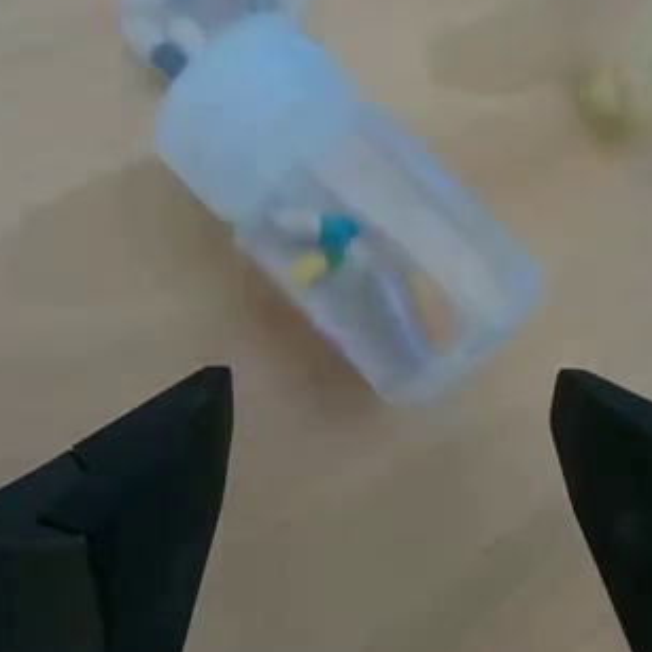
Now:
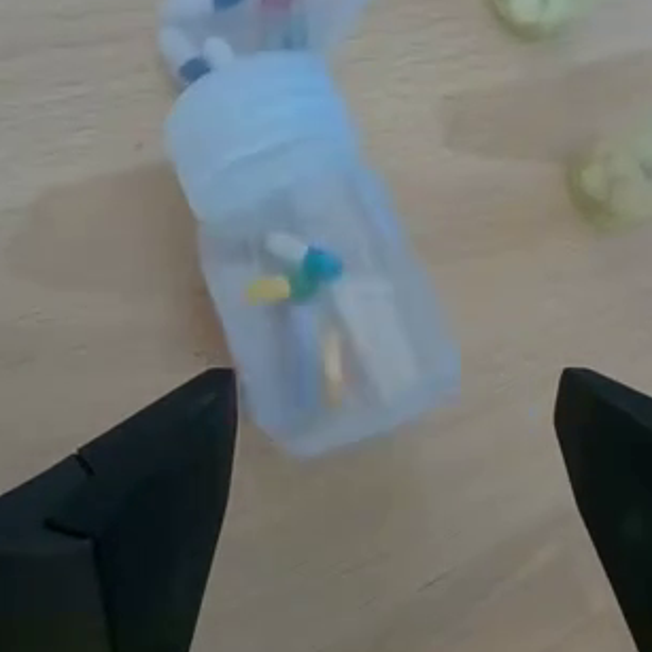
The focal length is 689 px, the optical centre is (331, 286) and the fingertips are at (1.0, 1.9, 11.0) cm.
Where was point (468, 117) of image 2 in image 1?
[462, 52]
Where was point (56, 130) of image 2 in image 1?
[35, 142]
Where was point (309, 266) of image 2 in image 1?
[326, 238]
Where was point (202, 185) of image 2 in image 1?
[205, 174]
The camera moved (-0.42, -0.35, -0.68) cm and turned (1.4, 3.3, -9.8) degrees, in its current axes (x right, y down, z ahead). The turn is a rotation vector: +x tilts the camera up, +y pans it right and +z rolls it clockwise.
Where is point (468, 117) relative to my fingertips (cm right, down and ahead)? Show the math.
Same point in image 1: (462, 52)
Lens distortion: small
With the camera's turn undone = (462, 52) rotated by (-1.4, -3.3, 9.8) degrees = (456, 95)
Disparity in y = 95 - 117 = -22 px
Pixels from centre = 95 - 286 = -191 px
Depth = (focal length · move down - pixels from centre · move ahead) / disparity = (689 · (-0.35) - (-191) · (-0.68)) / (-22) = (-241.15 - 129.88) / (-22) = -371.03 / (-22) = 16.9 cm
Right of the camera = (x - centre x) · depth / focal length = (468 - 331) · 16.9 / 689 = 3.4 cm
Down from the camera = (y - centre y) · depth / focal length = (117 - 286) · 16.9 / 689 = -4.1 cm
From the fingertips = (right, down, depth) - fingertips = (3.4, -4.1, 16.9) - (1.0, 1.9, 11.0) = (2.4, -6.0, 5.9) cm
Between the fingers? no
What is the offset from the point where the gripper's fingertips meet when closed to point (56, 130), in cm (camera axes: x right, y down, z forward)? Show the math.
Same point in image 1: (35, 142)
Lens distortion: small
With the camera's turn undone = (35, 142) rotated by (-1.4, -3.3, 9.8) degrees = (17, 103)
Disparity in x = 17 - 56 = -39 px
Pixels from centre = 17 - 331 = -314 px
Depth = (focal length · move right - pixels from centre · move ahead) / disparity = (689 · (-0.42) - (-314) · (-0.68)) / (-39) = (-289.38 - 213.52) / (-39) = -502.9 / (-39) = 12.9 cm
Right of the camera = (x - centre x) · depth / focal length = (56 - 331) · 12.9 / 689 = -5.1 cm
Down from the camera = (y - centre y) · depth / focal length = (130 - 286) · 12.9 / 689 = -2.9 cm
From the fingertips = (right, down, depth) - fingertips = (-5.1, -2.9, 12.9) - (1.0, 1.9, 11.0) = (-6.1, -4.8, 1.9) cm
Between the fingers? no
